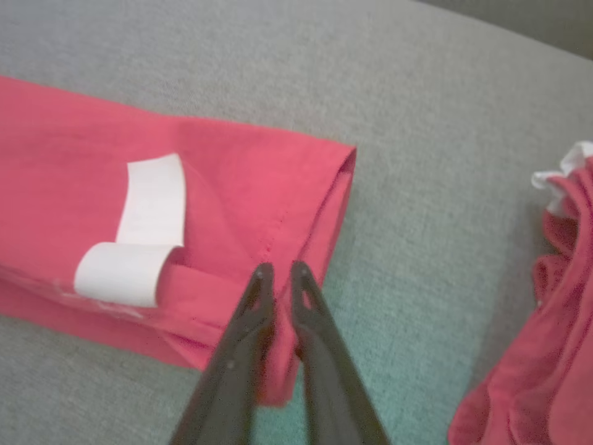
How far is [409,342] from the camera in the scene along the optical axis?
135 millimetres

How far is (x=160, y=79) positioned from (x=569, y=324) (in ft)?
0.735

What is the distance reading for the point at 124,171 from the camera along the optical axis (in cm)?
14.4

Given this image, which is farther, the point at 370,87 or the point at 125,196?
the point at 370,87

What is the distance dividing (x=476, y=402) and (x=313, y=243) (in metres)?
0.093

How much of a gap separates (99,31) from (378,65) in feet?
0.595

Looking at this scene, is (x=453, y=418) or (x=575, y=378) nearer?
(x=575, y=378)

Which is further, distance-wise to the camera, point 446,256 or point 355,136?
point 355,136

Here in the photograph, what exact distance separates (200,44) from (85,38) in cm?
7.6

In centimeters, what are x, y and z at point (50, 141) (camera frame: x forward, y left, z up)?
(14.8, 12.4, 4.2)

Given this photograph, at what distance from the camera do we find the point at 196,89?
17.8 cm

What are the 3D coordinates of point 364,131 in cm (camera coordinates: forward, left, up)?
(17.5, -3.7, 5.0)

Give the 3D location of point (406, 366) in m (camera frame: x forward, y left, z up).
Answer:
(0.132, -0.048, -0.063)

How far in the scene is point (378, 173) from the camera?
165 millimetres

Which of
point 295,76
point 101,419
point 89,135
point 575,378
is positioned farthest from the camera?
point 295,76

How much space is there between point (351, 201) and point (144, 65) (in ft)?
0.487

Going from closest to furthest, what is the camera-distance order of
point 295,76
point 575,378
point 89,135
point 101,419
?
1. point 575,378
2. point 101,419
3. point 89,135
4. point 295,76

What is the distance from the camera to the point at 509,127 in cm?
18.9

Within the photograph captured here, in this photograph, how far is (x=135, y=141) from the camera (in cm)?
15.0

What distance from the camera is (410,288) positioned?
144mm

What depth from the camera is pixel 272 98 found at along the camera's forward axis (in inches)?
7.08

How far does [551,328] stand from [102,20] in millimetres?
296

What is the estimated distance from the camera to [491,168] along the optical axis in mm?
174
